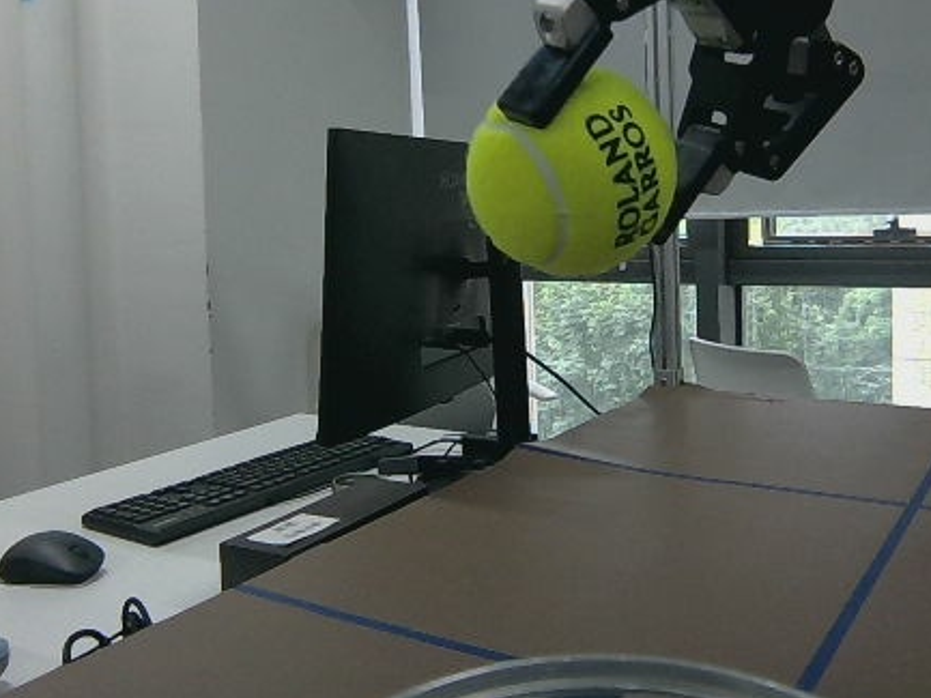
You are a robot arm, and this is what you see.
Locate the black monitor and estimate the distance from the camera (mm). [411, 278], 1122 millimetres
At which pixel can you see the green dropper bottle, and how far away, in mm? The camera can't see the green dropper bottle from here.
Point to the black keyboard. [237, 488]
